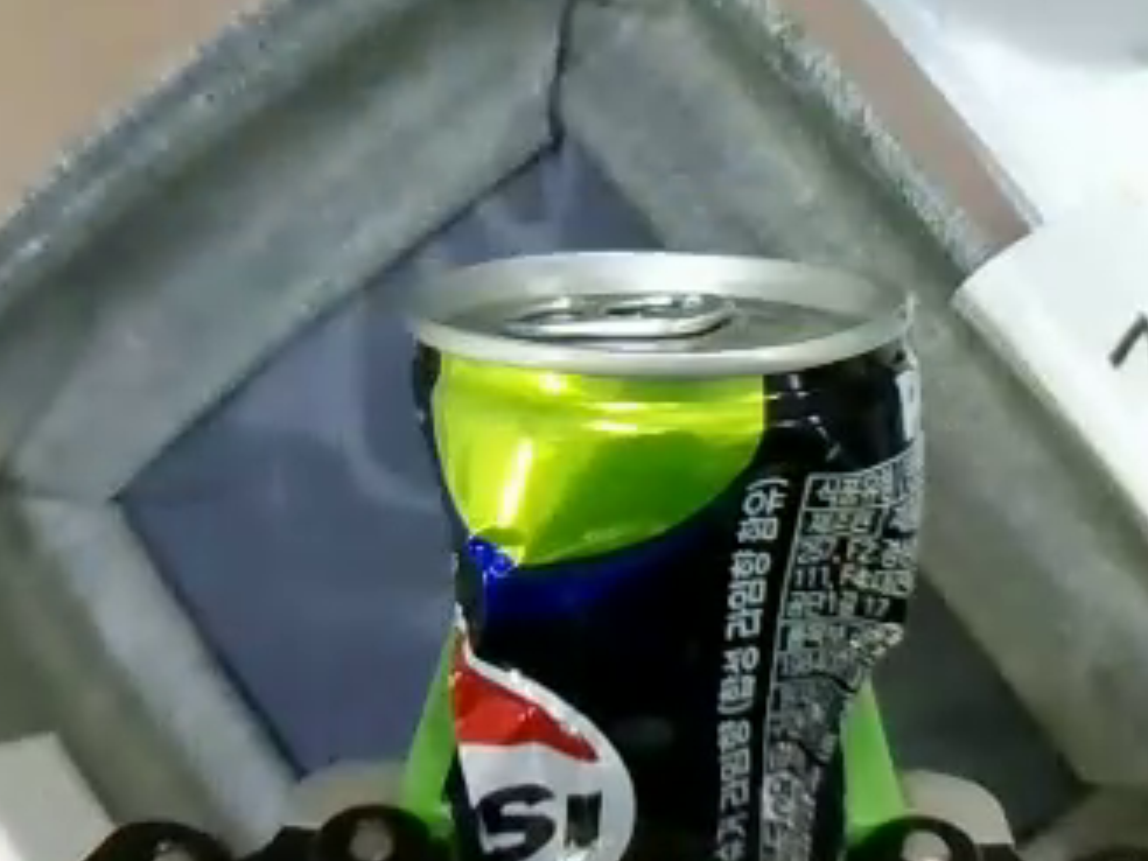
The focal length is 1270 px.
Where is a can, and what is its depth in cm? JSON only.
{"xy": [673, 435], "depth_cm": 10.7}
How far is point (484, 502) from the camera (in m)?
0.11
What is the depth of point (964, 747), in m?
0.30
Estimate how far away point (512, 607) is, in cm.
11.2
